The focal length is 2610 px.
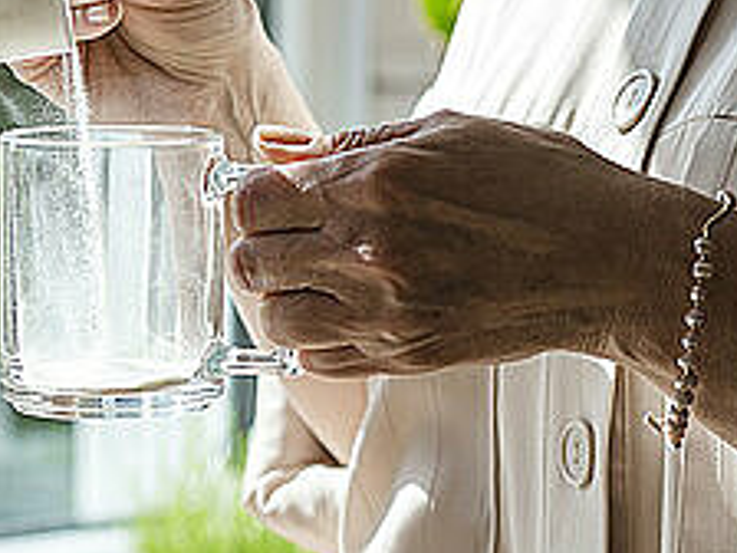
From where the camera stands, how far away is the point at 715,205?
1105 mm

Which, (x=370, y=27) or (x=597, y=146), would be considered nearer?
(x=597, y=146)

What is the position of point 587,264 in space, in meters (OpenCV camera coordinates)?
(0.09, 0.00, 1.09)

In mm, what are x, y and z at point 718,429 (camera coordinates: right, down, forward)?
(148, 65, 1123)

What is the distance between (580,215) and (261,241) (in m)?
0.13

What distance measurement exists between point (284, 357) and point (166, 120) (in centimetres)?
33

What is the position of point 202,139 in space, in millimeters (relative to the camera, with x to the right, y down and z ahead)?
(-74, -61, 1164)

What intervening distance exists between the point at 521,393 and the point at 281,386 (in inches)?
9.1

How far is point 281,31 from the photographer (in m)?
2.10

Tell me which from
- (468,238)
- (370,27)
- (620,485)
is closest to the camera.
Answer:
(468,238)

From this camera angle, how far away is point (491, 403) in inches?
54.8

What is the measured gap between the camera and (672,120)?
1.25 meters

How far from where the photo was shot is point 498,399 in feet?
4.52

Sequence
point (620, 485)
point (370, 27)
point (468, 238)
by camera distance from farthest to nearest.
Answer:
point (370, 27)
point (620, 485)
point (468, 238)

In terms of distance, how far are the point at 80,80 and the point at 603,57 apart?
0.28 m

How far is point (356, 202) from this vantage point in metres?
1.08

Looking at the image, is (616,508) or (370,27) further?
(370,27)

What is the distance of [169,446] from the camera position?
2022mm

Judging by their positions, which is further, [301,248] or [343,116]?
[343,116]

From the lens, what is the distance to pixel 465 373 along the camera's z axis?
4.63ft

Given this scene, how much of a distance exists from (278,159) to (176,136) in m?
0.05

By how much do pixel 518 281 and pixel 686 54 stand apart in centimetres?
23

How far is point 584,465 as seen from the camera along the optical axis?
4.23 feet
